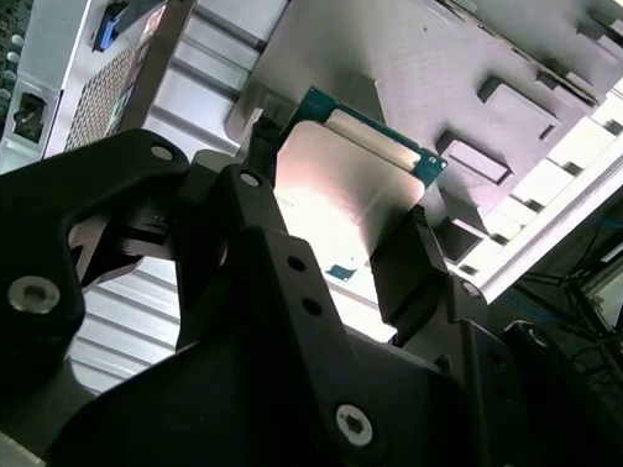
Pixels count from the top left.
**Question:** Depth to the spot at pixel (556, 153), please. Tell me briefly.
**Answer:** 37.8 cm or so.

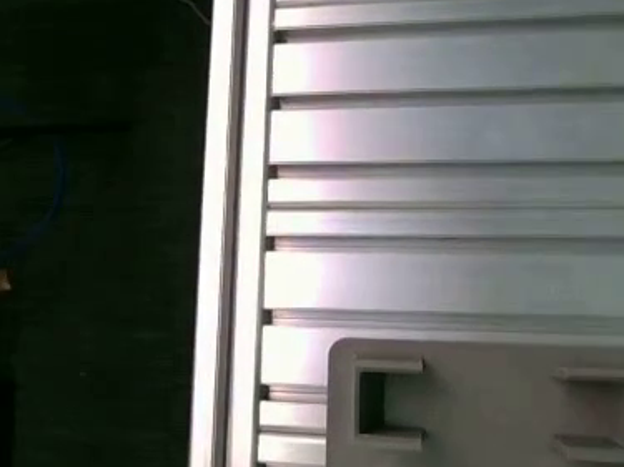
**Question:** Depth to the spot at pixel (375, 218), please. Tell me briefly.
**Answer:** 34.4 cm or so.

